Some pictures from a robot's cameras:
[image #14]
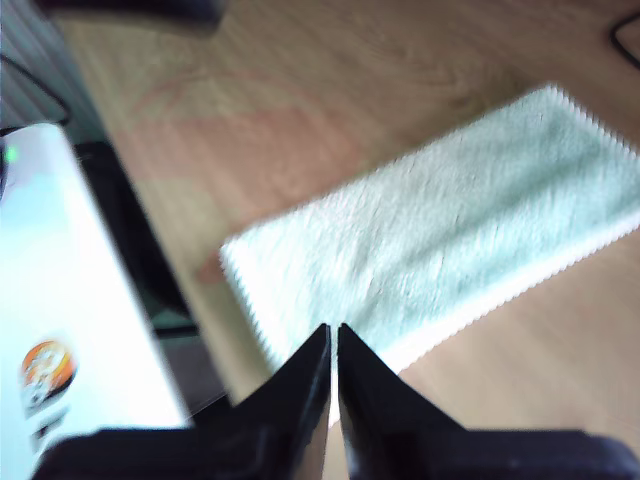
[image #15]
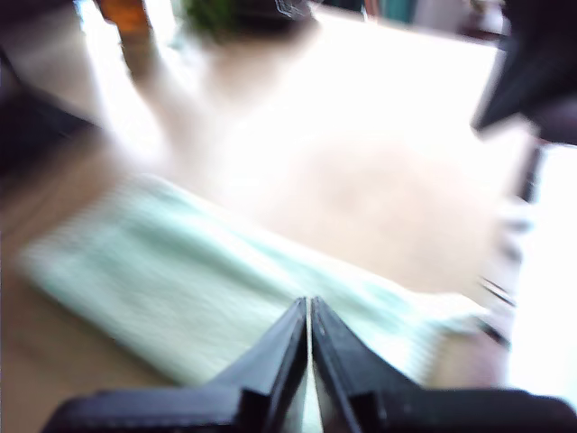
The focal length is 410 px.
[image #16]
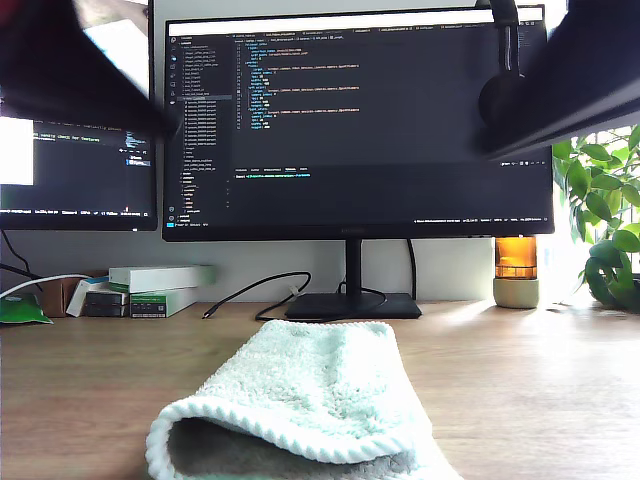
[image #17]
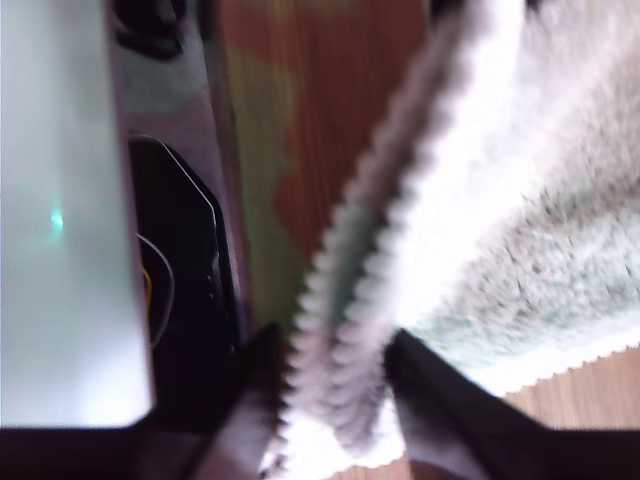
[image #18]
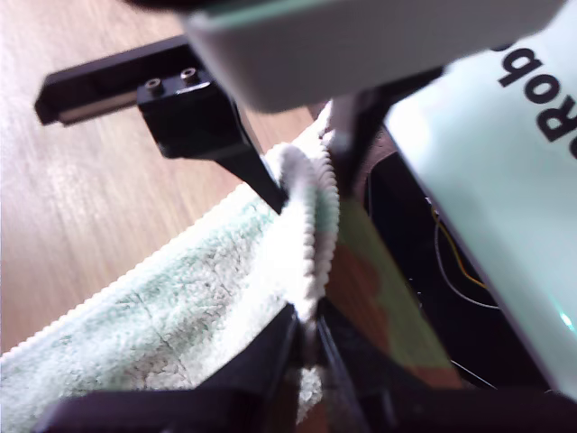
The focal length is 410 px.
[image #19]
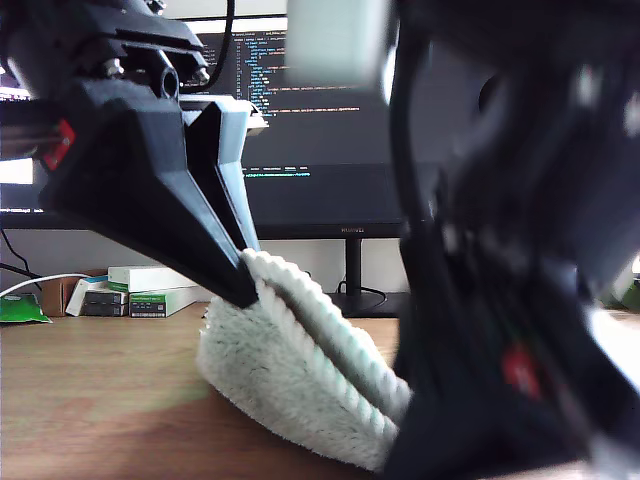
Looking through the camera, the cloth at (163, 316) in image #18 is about 0.212 m away.
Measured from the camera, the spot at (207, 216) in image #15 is 0.382 m away.
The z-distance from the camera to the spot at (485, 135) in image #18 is 0.204 m.
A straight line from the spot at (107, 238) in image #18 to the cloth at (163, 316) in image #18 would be 0.076 m long.
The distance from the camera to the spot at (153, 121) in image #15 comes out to 0.492 m.
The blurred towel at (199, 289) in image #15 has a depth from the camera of 0.323 m.
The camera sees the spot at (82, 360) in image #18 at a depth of 0.217 m.
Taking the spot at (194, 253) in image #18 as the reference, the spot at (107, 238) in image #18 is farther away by 0.038 m.
